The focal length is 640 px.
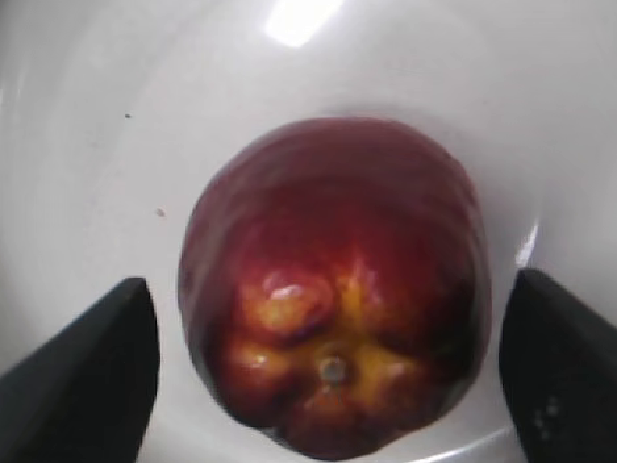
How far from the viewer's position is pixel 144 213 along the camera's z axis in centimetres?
18.5

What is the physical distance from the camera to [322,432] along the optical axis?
109 millimetres

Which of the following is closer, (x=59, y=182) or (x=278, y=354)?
(x=278, y=354)

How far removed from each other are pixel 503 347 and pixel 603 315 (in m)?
0.057

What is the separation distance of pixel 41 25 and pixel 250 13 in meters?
0.053

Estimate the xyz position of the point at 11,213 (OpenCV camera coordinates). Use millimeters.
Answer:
(-84, -5, 189)

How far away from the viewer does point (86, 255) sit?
0.629 ft

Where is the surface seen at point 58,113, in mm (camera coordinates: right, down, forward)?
(-67, -32, 176)

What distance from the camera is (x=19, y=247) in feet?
0.630

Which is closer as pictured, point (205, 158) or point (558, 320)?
point (558, 320)

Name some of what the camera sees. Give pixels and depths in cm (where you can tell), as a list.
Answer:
- apple (332,288)
- plate (33,99): 17.4 cm

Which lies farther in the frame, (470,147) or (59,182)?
(59,182)

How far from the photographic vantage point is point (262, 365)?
0.344 ft

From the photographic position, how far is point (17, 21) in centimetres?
16.3

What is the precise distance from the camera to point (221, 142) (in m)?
0.174

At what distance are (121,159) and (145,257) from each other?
0.029 metres

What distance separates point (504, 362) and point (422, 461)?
0.263 ft

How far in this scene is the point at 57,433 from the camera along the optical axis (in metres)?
0.081
